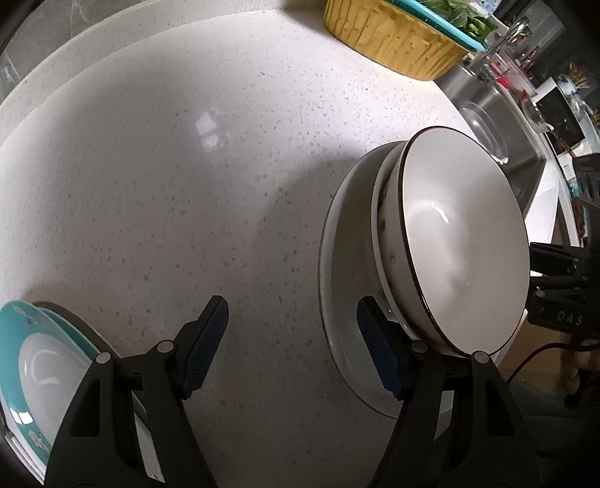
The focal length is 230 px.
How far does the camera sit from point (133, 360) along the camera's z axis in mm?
63

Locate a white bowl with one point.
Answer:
(465,248)

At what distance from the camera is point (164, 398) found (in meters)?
0.047

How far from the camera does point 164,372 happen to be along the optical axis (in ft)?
0.189

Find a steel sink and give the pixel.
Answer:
[499,113]

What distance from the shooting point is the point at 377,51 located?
0.709 ft

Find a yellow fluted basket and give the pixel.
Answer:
(394, 38)

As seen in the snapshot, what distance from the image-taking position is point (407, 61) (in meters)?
0.213

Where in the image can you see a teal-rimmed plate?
(34, 360)

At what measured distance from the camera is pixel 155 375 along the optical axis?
55mm

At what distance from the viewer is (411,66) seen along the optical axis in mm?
221

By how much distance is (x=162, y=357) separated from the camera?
64mm

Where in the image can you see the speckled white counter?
(169, 169)

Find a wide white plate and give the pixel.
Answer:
(339,270)
